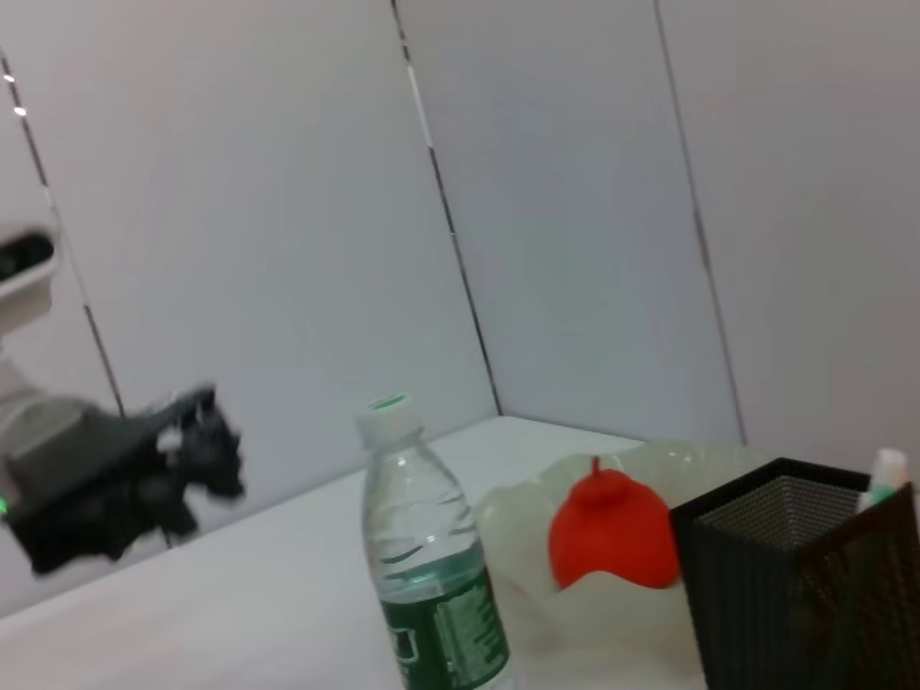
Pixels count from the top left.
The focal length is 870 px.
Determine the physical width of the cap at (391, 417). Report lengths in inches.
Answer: roughly 1.1 in
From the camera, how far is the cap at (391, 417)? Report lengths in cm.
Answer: roughly 42.6 cm
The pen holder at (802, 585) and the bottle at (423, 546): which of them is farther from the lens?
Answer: the bottle
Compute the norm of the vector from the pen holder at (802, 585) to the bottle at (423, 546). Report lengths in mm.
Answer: roughly 177 mm
